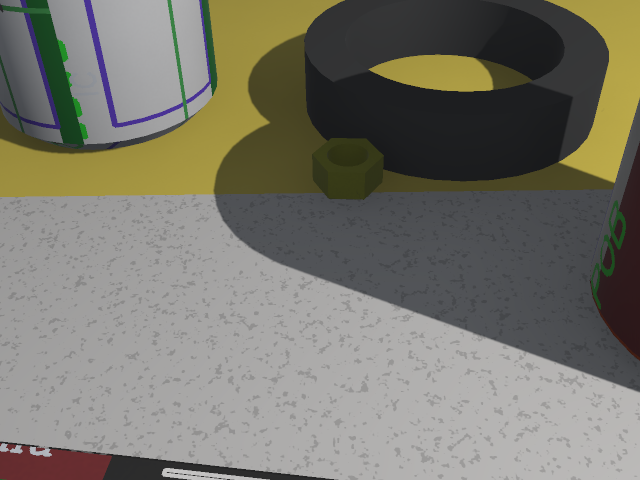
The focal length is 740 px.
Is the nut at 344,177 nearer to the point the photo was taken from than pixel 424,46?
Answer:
Yes.
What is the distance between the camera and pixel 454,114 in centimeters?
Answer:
21.9 cm.
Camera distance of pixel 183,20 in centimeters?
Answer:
Estimated at 23.7 cm.
